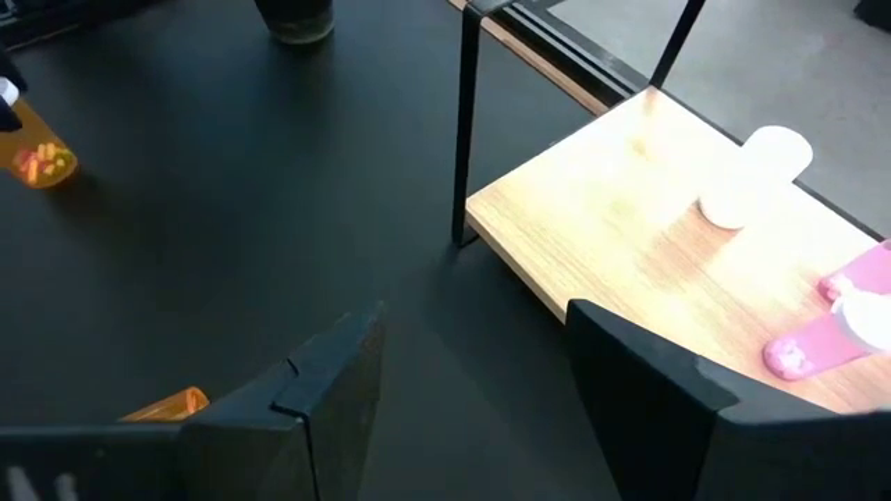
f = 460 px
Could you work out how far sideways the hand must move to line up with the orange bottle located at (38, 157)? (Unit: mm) Measured left/right from the fingertips, the orange bottle located at (38, 157) sits 307 millimeters to the left.
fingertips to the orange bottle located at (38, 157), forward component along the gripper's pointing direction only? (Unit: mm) Ignoring sideways offset, the orange bottle located at (38, 157) is ahead of the fingertips along the approach axis by 234 millimeters.
